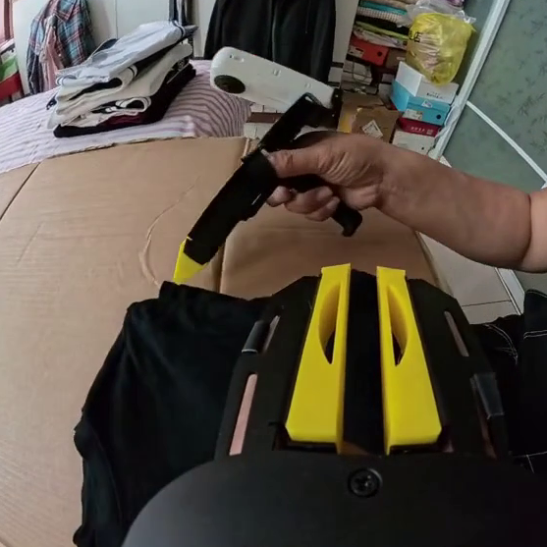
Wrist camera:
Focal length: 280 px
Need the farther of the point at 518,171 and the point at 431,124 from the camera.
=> The point at 431,124
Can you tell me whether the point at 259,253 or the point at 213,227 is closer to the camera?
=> The point at 213,227
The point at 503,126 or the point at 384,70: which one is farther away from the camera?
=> The point at 384,70
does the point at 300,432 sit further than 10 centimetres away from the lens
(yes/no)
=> No
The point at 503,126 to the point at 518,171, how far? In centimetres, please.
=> 28.4 centimetres
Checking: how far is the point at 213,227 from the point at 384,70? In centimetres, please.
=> 202.4 centimetres
